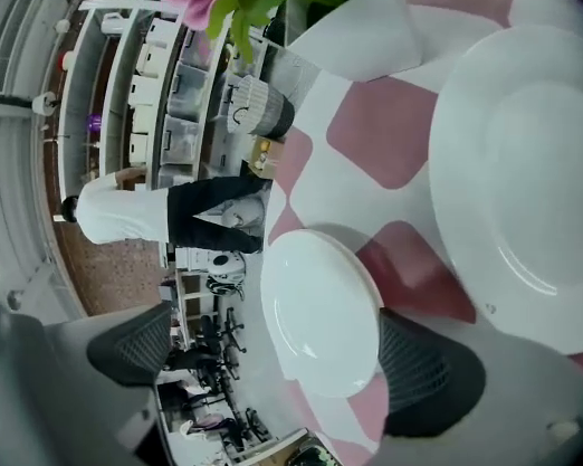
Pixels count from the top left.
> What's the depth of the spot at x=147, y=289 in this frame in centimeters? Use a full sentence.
Judging by eye, the spot at x=147, y=289 is 204cm from the camera.
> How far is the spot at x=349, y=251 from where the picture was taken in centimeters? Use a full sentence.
From where the picture was taken, the spot at x=349, y=251 is about 11cm away.
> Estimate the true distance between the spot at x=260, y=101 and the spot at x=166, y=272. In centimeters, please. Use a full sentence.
A straight line from the spot at x=260, y=101 to the spot at x=166, y=272 would be 255cm long.
